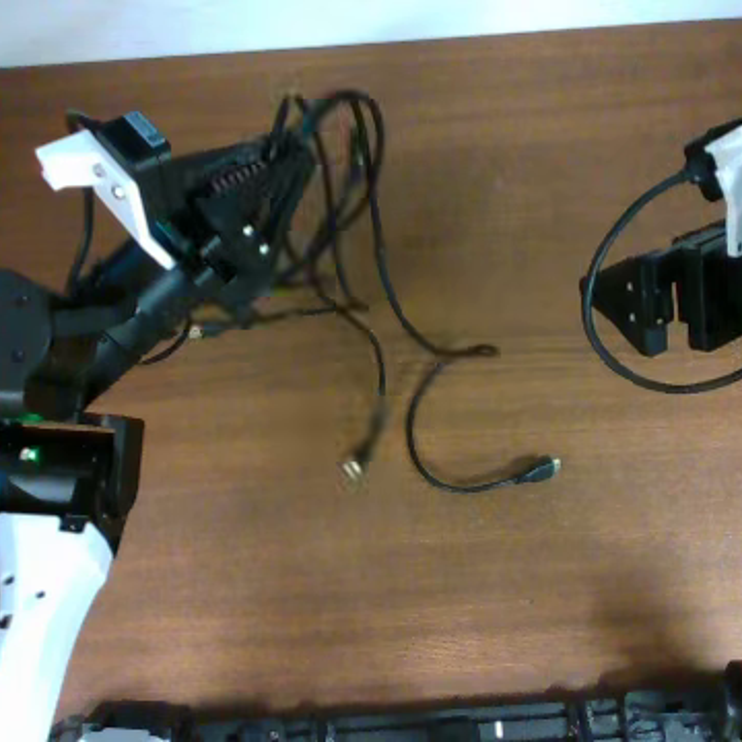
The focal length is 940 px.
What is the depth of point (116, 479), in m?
0.522
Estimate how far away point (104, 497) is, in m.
0.516
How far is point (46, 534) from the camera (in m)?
0.490
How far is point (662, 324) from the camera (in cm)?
58.6
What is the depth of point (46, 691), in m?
0.470
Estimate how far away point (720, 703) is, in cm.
72.1
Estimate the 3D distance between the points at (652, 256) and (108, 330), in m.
0.323
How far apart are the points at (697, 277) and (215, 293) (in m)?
0.286
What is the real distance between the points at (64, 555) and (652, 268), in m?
0.371
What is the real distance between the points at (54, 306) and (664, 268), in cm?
35.2
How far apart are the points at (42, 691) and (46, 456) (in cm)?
12.4
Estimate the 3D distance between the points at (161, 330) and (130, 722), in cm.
31.8
